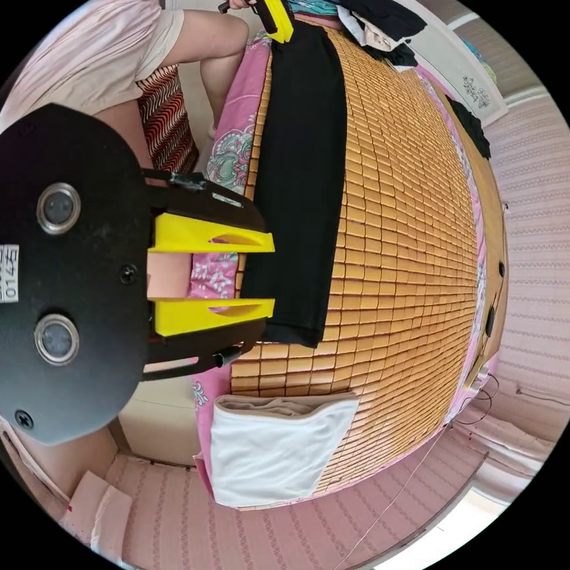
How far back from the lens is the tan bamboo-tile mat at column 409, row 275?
From where the picture was taken, the tan bamboo-tile mat at column 409, row 275 is about 0.321 metres away.
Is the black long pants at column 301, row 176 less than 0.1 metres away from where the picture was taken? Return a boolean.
false
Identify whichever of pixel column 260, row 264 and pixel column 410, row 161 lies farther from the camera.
Between pixel column 410, row 161 and pixel column 260, row 264, the one that lies farther from the camera is pixel column 410, row 161.
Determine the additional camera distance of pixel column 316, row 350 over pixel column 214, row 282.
Pixel column 316, row 350 is more remote from the camera than pixel column 214, row 282 by 0.037 metres.
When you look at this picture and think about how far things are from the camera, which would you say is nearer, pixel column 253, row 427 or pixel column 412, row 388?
Comparing pixel column 253, row 427 with pixel column 412, row 388, the nearer to the camera is pixel column 253, row 427.
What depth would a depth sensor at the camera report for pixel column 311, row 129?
The estimated depth of pixel column 311, row 129 from the camera is 0.232 metres.
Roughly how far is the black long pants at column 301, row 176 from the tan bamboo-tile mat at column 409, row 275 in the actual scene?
As the crow flies, the black long pants at column 301, row 176 to the tan bamboo-tile mat at column 409, row 275 is 0.277 metres.
